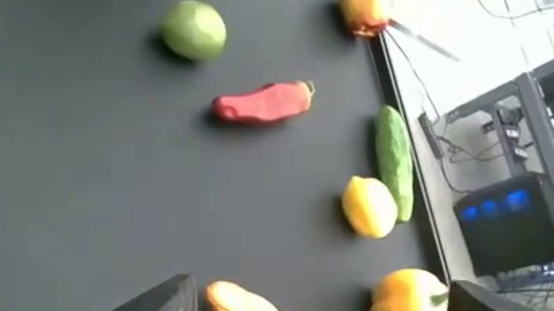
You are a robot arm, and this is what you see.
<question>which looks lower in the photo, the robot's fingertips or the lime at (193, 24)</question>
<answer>The robot's fingertips.</answer>
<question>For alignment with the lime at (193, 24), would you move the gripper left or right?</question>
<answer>Left.</answer>
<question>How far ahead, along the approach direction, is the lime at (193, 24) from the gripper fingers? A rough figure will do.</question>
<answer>12 in.</answer>
